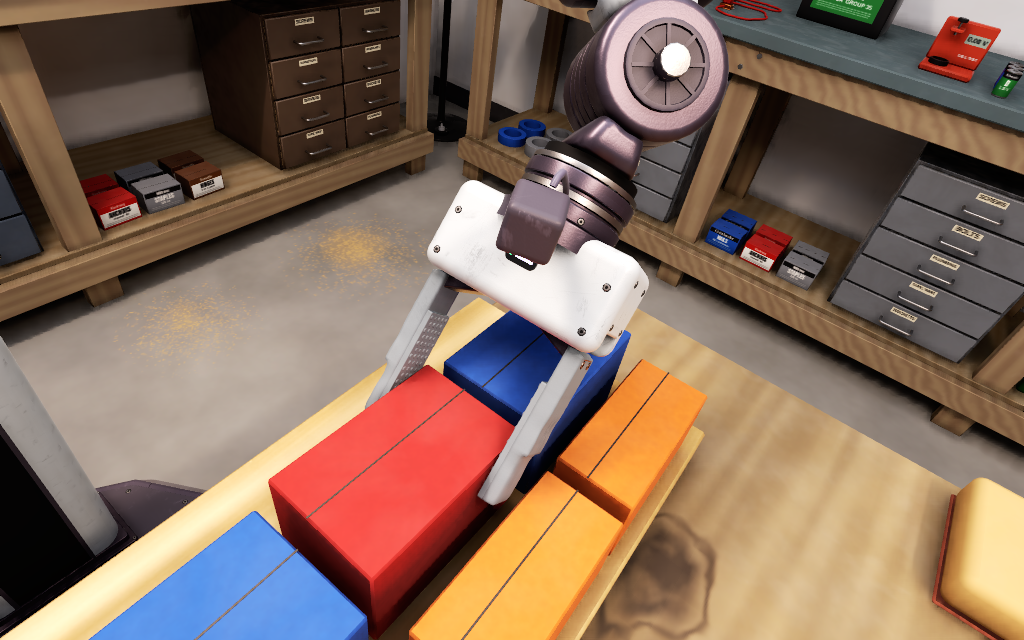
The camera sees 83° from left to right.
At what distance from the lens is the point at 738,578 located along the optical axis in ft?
1.245

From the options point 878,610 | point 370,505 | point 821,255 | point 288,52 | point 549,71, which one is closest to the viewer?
point 370,505

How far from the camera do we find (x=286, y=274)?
1.918 meters

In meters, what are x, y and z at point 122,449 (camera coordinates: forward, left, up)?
(1.368, 0.924, -0.307)

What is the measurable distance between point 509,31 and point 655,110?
2.793m

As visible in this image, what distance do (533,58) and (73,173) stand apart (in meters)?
1.970

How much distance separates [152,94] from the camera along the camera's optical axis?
208.2 cm

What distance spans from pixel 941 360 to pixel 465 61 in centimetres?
247.3

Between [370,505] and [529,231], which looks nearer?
[529,231]

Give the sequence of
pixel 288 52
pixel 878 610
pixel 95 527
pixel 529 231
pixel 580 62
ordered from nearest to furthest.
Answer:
1. pixel 529 231
2. pixel 580 62
3. pixel 878 610
4. pixel 95 527
5. pixel 288 52

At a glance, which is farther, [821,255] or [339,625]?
[821,255]

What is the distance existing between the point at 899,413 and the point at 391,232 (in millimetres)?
1831

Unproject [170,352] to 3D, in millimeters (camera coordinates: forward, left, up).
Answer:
(1605, 951, -90)

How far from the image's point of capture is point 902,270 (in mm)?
1705

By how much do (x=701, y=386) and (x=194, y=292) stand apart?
5.692 feet

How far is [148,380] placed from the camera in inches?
60.04

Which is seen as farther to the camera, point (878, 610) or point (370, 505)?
point (878, 610)

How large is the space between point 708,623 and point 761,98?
7.524 ft

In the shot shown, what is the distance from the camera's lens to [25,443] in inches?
29.12

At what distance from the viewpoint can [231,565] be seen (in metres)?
0.246

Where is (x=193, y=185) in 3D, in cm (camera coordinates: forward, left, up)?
(178.7, 98.7, 41.7)

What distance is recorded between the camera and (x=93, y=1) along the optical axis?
1298 mm

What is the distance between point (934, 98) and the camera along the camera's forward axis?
1395 mm
